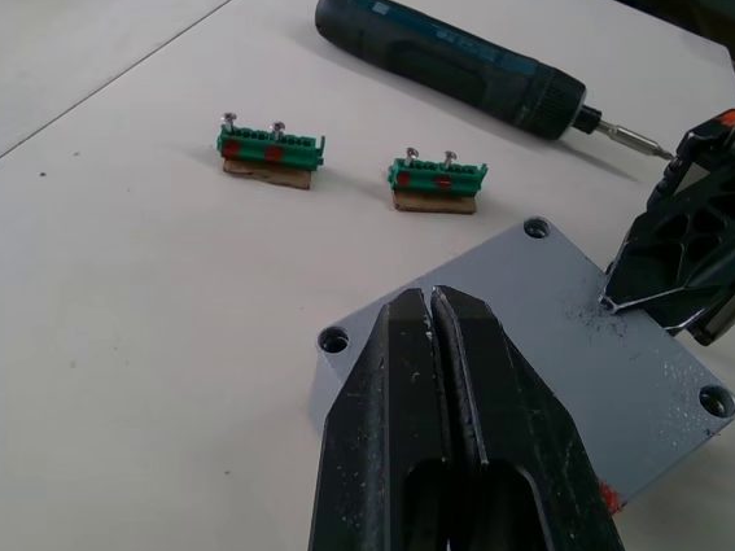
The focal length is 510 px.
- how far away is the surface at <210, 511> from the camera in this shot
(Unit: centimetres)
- approx. 15.4 centimetres
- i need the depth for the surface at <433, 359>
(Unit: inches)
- approx. 2.8 inches
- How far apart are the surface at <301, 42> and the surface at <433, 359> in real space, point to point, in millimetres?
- approx. 299 millimetres
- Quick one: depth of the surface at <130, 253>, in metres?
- approx. 0.203 metres
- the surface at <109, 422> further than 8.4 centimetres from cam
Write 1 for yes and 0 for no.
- 1
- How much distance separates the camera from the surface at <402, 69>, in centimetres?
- approx. 30.9 centimetres
